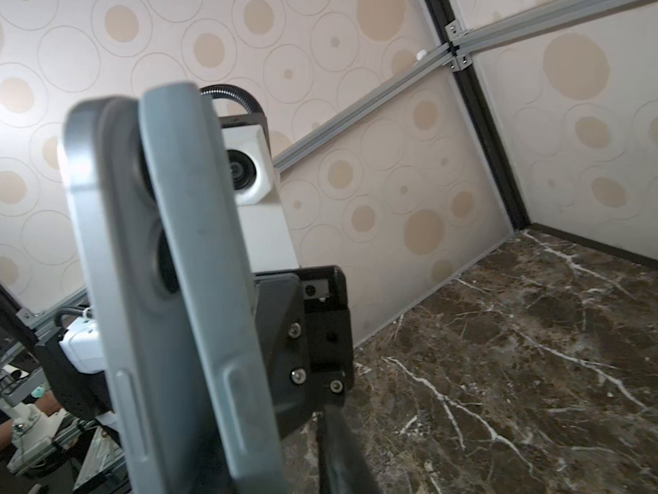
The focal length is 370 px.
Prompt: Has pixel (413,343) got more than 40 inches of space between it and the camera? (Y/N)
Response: N.

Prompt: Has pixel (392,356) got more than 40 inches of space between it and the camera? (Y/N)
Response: N.

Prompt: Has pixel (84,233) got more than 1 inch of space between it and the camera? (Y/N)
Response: Y.

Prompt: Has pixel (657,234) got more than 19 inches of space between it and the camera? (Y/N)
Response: Y.

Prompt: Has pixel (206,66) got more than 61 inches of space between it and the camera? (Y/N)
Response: N.

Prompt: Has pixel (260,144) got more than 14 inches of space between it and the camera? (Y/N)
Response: N.

